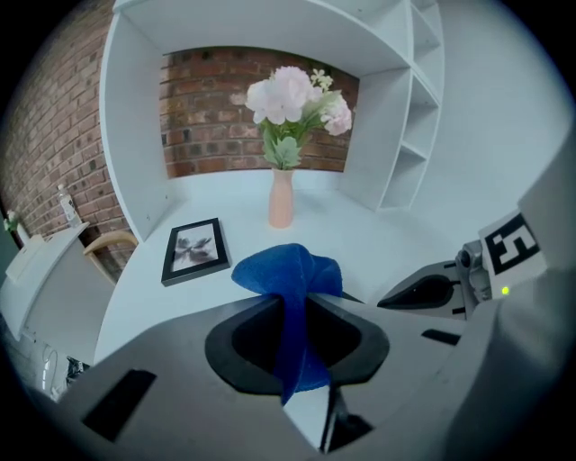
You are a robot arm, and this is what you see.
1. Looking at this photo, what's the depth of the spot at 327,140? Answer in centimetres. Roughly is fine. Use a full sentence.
Measured from the camera, the spot at 327,140 is 54 cm away.
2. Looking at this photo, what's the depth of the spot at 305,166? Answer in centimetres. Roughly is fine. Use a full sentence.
Measured from the camera, the spot at 305,166 is 58 cm away.
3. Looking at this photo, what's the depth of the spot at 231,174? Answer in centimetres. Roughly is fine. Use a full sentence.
Measured from the camera, the spot at 231,174 is 43 cm away.
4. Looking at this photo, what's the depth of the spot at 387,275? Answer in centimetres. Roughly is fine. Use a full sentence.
Measured from the camera, the spot at 387,275 is 22 cm away.
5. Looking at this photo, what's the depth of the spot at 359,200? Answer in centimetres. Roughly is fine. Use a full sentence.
Measured from the camera, the spot at 359,200 is 51 cm away.
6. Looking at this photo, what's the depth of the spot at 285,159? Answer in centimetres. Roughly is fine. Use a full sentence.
Measured from the camera, the spot at 285,159 is 21 cm away.
